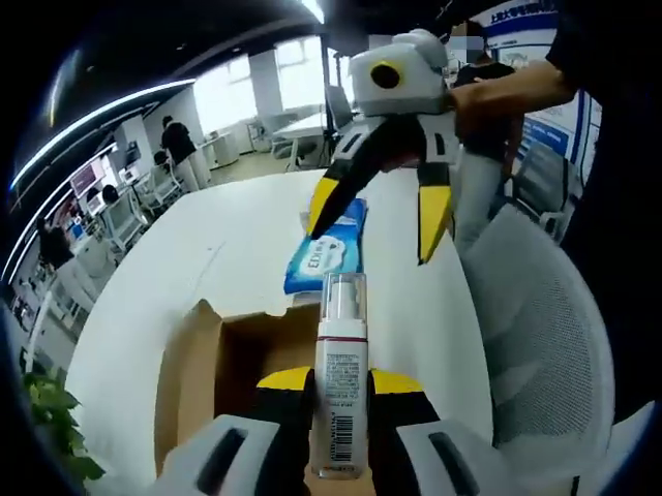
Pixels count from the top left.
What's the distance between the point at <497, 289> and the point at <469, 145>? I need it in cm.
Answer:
81.7 cm
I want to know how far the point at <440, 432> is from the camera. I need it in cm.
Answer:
4.8 cm
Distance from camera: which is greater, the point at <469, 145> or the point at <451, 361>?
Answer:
the point at <469, 145>
